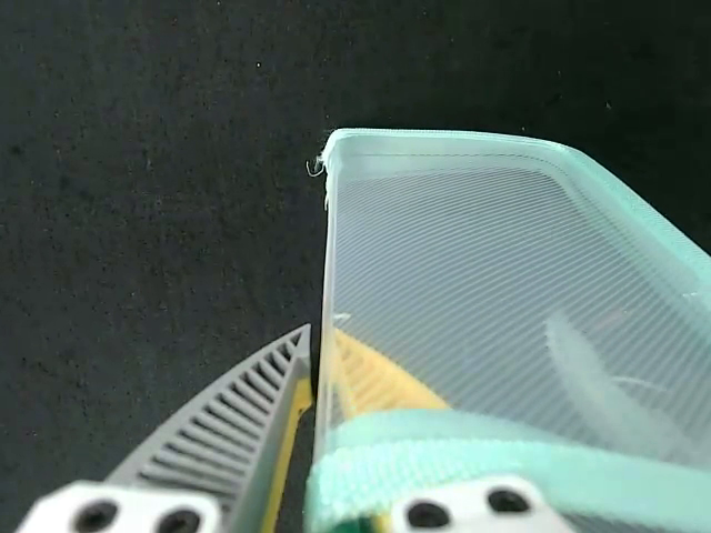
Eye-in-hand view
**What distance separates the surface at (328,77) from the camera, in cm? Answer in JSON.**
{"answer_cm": 24.7}

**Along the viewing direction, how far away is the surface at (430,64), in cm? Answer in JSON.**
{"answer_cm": 24.4}

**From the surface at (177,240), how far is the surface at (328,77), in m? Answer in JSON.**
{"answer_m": 0.112}

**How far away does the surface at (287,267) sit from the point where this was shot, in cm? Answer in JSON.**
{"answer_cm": 26.1}

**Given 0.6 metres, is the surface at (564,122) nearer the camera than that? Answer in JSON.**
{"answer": true}

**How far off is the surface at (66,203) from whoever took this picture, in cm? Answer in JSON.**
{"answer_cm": 26.1}

